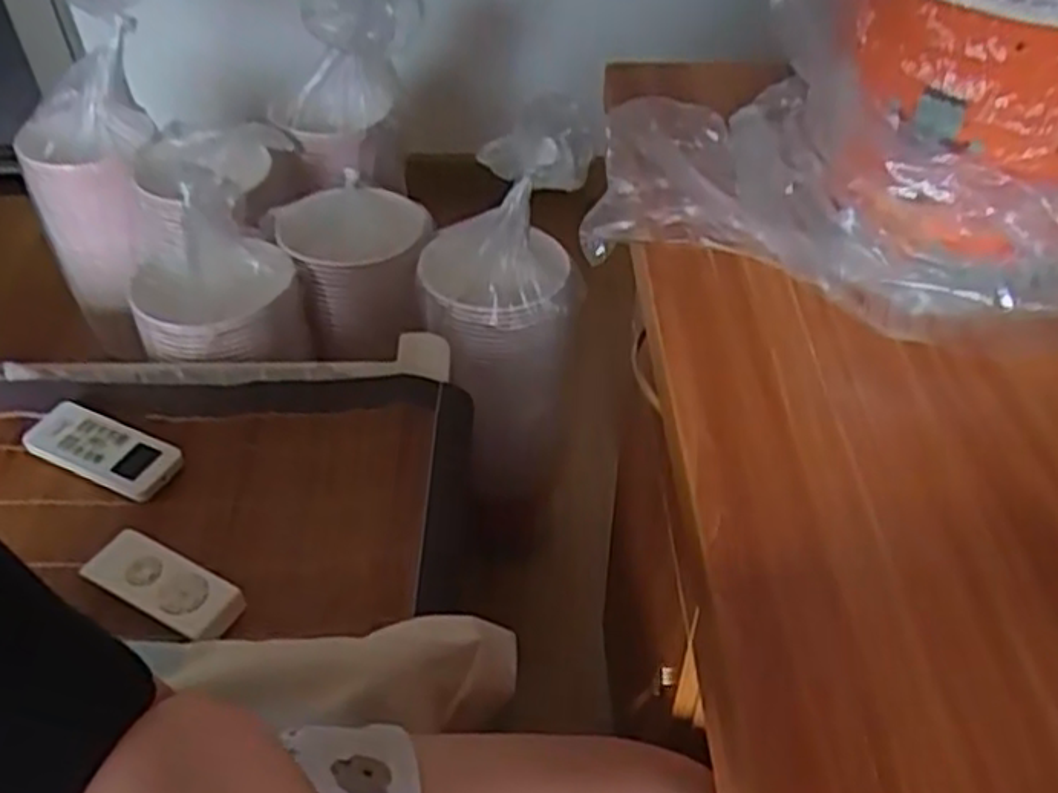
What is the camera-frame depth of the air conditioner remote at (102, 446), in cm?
77.1
